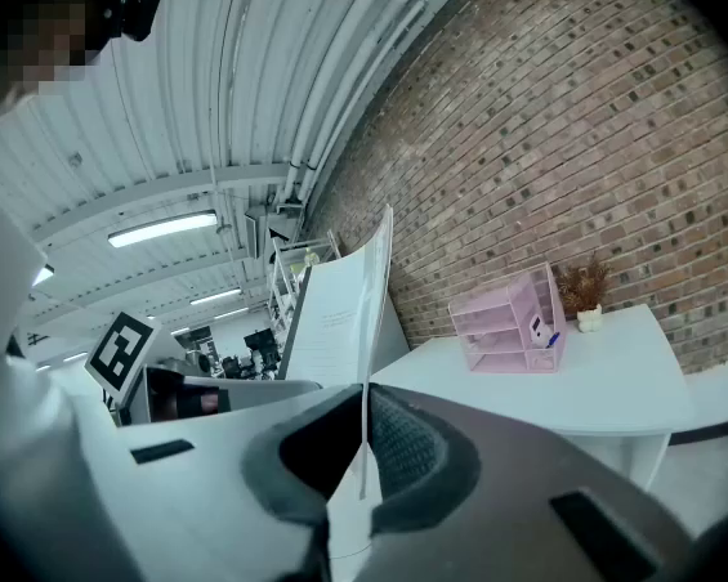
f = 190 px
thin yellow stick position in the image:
not in this picture
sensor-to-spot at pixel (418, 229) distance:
1152mm
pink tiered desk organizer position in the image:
(512, 323)
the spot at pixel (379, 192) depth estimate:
1325mm
